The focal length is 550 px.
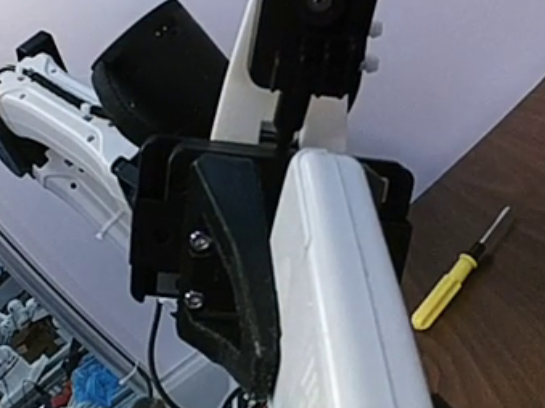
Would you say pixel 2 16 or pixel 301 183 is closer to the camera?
pixel 301 183

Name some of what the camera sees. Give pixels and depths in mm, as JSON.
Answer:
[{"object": "remote", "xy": [356, 360], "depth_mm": 79}]

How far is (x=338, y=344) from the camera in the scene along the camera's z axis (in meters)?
0.083

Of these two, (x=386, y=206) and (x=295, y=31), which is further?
(x=386, y=206)

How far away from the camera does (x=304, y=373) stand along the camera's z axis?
3.70 inches

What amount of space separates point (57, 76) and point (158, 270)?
271 mm

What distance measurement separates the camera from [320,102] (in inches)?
7.22

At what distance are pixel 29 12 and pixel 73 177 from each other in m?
0.323

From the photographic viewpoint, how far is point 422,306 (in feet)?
1.579

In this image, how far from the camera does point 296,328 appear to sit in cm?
10.5

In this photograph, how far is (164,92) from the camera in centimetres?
24.7

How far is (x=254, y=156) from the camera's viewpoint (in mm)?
174

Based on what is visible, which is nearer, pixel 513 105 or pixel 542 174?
pixel 542 174

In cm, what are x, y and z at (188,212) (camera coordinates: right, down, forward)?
(-2.6, 0.3, 17.1)

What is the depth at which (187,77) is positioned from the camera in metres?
0.247

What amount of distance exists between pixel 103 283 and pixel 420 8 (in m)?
0.590

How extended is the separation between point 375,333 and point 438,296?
421 millimetres

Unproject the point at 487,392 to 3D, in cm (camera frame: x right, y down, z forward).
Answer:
(15.5, 14.1, 36.3)
